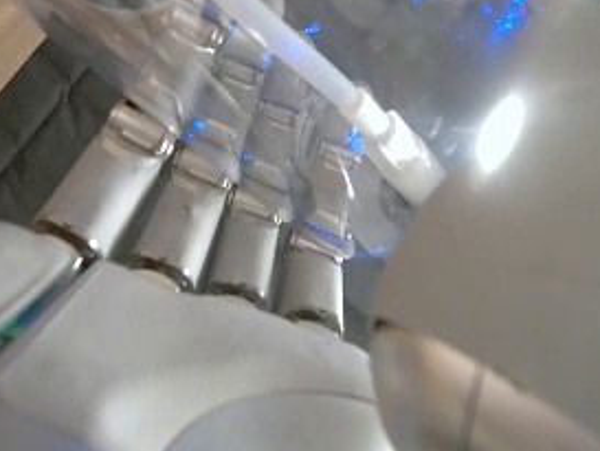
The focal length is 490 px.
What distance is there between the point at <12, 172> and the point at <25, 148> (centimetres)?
around 2.8cm
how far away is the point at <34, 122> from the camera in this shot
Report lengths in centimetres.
around 52.5cm
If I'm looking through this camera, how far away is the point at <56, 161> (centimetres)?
around 53.5cm
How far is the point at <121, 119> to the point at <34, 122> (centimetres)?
around 49.9cm
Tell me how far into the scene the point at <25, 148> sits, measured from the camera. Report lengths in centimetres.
around 52.2cm
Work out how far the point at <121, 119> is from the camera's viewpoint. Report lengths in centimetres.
around 10.6cm
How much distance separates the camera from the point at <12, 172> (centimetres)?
around 51.7cm
